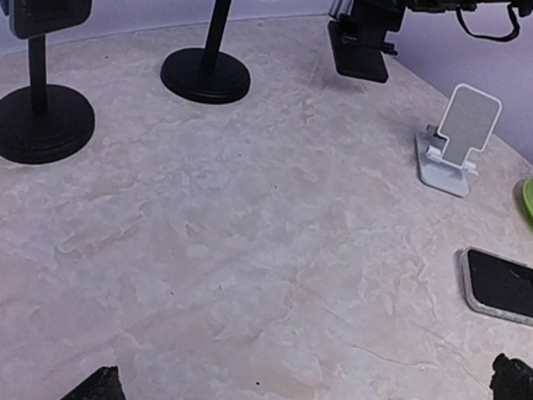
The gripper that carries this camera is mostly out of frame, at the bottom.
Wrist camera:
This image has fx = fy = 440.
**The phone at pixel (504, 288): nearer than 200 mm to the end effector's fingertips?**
Nope.

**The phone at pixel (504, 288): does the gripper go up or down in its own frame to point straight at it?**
down

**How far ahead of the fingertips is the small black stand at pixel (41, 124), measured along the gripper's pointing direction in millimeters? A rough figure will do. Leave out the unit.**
277

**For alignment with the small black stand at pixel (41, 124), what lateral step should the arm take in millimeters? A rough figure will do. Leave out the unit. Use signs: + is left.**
244

